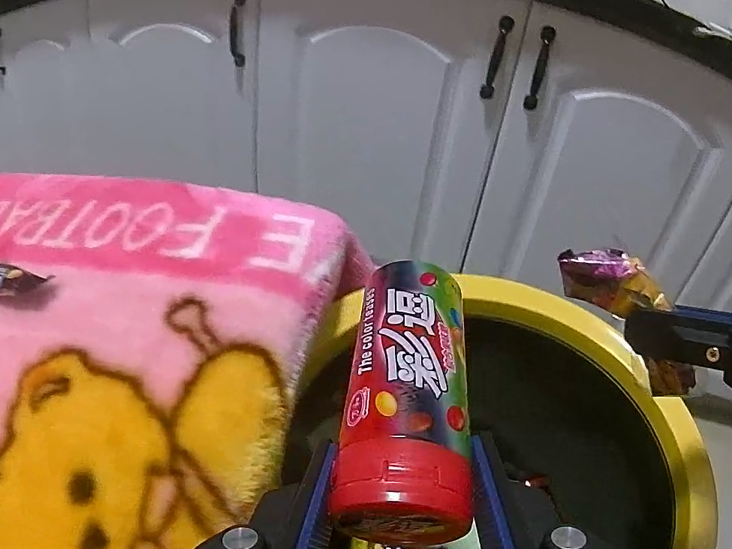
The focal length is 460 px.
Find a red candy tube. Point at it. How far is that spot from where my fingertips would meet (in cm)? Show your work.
Where the fingertips would meet: at (397, 463), depth ≈ 13.1 cm
Red candy tube: at (400, 477), depth ≈ 9.7 cm
Forward = object depth - fingertip depth = 9.7 - 13.1 = -3.4 cm
Right of the fingertips ≈ 0.1 cm
Down from the fingertips ≈ -0.6 cm
Straight-line distance = √(forward² + right² + down²) = √((-3.4)² + 0.1² + (-0.6)²) = 3.5 cm
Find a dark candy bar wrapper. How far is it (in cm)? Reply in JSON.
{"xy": [8, 280], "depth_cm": 17.5}
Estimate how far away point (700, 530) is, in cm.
20.5
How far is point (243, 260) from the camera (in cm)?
22.9
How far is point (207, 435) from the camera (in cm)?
16.0
